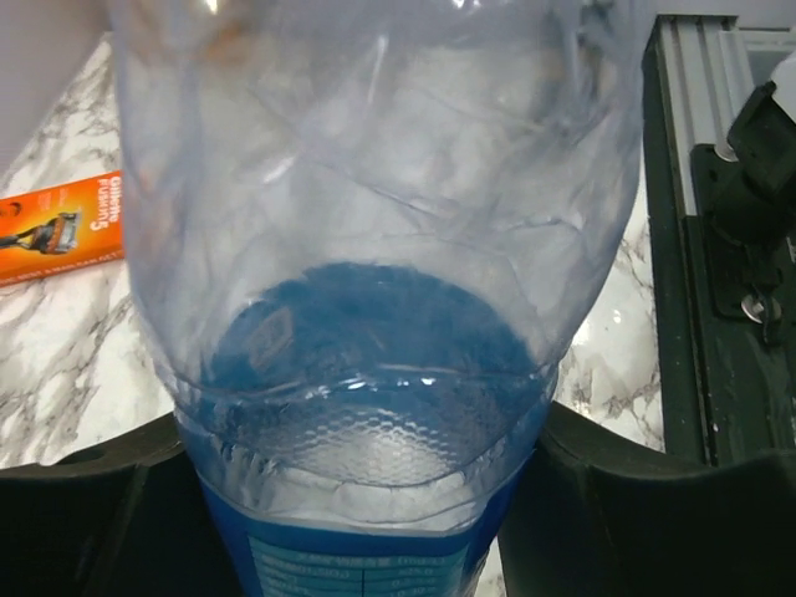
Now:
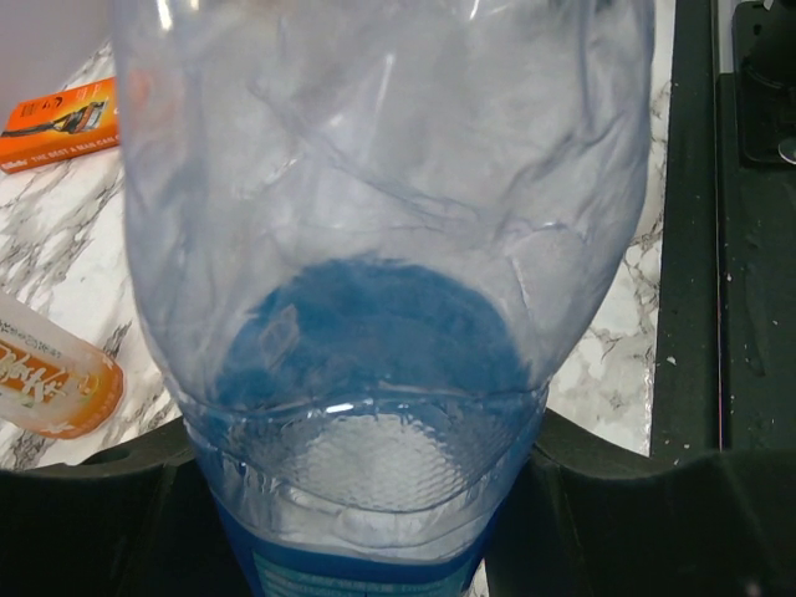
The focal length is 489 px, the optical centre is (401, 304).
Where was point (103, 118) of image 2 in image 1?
[80, 235]
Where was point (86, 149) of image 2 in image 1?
[63, 270]
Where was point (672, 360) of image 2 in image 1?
hidden
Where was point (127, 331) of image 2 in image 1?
hidden
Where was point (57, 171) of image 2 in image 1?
[30, 294]
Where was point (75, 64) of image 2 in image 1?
[15, 145]
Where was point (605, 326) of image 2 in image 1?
hidden
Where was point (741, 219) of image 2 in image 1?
[719, 369]
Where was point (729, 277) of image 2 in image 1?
[715, 428]
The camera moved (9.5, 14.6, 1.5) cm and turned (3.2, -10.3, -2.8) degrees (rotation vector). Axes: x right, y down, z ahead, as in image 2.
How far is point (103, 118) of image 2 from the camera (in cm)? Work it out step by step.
In image 1: (80, 235)
Lens distortion: small
With the camera's turn undone = (80, 235) rotated by (-3.2, 10.3, 2.8) degrees = (198, 256)
Shift in y = 256 - 118 = 138 px
Pixels from centre = 256 - 304 = -48 px
Depth = (focal length * move down - pixels from centre * move ahead) / shift = (489 * 14.6 - (-48) * 1.5) / 138 = (7139.4 - (-72)) / 138 = 7211.4 / 138 = 52.3 cm
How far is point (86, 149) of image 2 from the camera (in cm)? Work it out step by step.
In image 1: (63, 270)
Lens distortion: small
With the camera's turn undone = (63, 270) rotated by (-3.2, 10.3, 2.8) degrees = (182, 287)
Shift in y = 287 - 149 = 138 px
Pixels from centre = 287 - 304 = -17 px
Depth = (focal length * move down - pixels from centre * move ahead) / shift = (489 * 14.6 - (-17) * 1.5) / 138 = (7139.4 - (-25.5)) / 138 = 7164.9 / 138 = 51.9 cm
